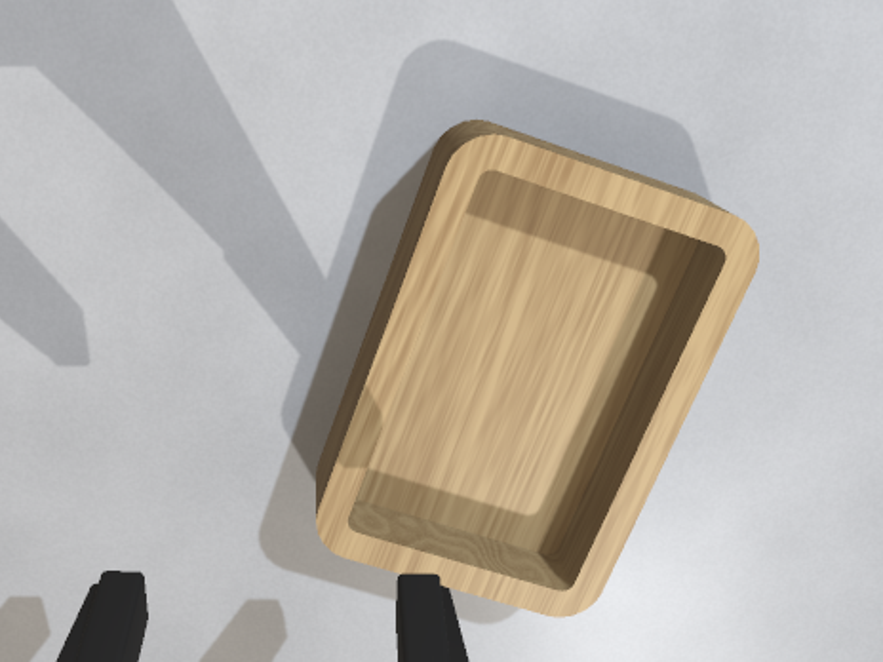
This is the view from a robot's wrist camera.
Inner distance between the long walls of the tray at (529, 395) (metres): 0.043
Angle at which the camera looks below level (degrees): 70
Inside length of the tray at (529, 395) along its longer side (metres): 0.068
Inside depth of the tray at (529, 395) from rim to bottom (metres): 0.013
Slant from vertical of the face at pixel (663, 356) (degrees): 0
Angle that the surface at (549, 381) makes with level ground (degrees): 0
